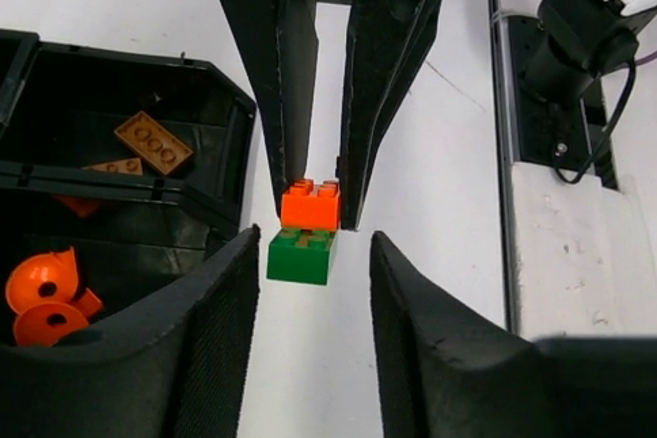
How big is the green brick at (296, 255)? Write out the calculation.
Actual span ≈ 1.6 cm
Edges: (269, 252), (332, 259)
Apparent span = √((332 − 269)² + (259 − 252)²) = 63 px
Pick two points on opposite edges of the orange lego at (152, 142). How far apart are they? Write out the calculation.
Actual span ≈ 3.1 cm
Edges: (141, 156), (163, 129)
Apparent span = √((163 − 141)² + (156 − 129)²) = 35 px
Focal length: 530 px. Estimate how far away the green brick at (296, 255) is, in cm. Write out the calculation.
Depth = focal length × actual span / apparent span = 530 × 1.6 / 63 = 13.5 cm
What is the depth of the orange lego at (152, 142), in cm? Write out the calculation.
Depth = focal length × actual span / apparent span = 530 × 3.1 / 35 = 46.9 cm
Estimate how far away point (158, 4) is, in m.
0.553
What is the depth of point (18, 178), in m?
0.354
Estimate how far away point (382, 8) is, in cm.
12.4
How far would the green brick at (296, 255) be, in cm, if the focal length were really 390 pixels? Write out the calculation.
Depth = focal length × actual span / apparent span = 390 × 1.6 / 63 = 9.9 cm
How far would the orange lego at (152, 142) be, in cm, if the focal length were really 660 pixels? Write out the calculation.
Depth = focal length × actual span / apparent span = 660 × 3.1 / 35 = 58.5 cm
